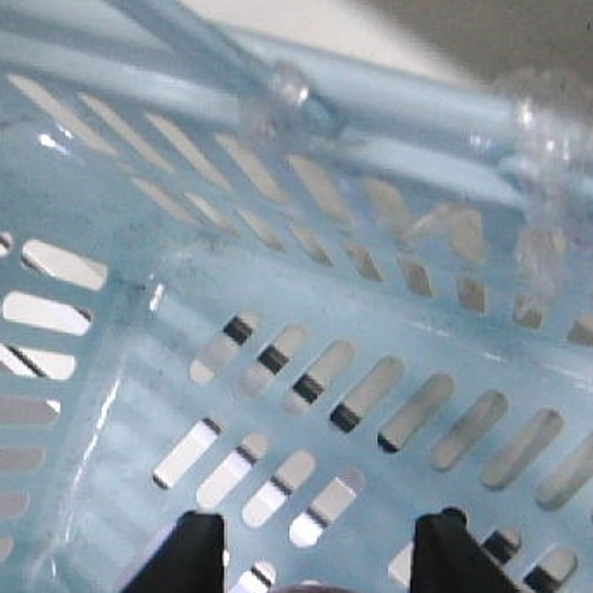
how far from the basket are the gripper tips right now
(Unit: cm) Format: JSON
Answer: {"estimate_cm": 21.7}
